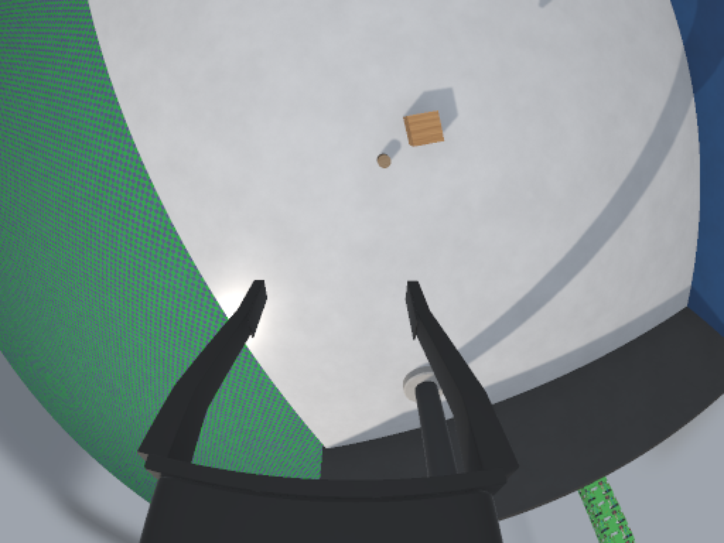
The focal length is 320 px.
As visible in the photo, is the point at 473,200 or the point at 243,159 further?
the point at 473,200

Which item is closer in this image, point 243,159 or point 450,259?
point 243,159

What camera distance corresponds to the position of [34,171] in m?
1.225

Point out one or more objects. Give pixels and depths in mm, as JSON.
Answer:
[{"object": "block", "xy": [423, 129], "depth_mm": 384}]

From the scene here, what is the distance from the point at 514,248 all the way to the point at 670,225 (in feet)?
1.401

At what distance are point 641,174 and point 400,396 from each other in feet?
2.186

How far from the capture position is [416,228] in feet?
1.594

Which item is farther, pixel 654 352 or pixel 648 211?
pixel 654 352

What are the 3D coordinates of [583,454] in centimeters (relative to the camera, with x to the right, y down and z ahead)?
(42.9, 35.5, 45.4)

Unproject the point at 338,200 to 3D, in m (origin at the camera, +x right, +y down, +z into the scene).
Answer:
(-0.034, -0.105, 0.466)

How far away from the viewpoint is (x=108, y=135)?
47.16 inches

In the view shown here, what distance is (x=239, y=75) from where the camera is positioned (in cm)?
38.1

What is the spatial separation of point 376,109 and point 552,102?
277 millimetres

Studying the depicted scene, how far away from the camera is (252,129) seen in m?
0.418

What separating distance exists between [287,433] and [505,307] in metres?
2.063

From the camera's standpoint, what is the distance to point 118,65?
0.351m

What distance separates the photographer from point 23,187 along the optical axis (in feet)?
4.121

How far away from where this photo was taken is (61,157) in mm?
1214
